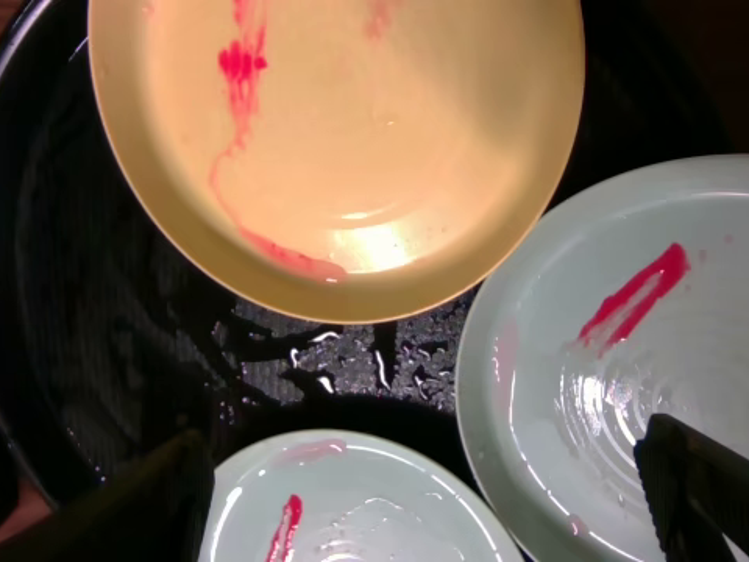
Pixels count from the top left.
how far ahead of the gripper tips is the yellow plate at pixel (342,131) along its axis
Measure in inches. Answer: 5.4 in
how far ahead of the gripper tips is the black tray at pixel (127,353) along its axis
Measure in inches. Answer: 5.8 in
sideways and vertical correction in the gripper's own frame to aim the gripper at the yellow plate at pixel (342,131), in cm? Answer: 2.9 cm left / 4.0 cm up
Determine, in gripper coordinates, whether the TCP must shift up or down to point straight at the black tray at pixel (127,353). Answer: Down
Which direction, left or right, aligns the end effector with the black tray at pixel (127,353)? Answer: Left
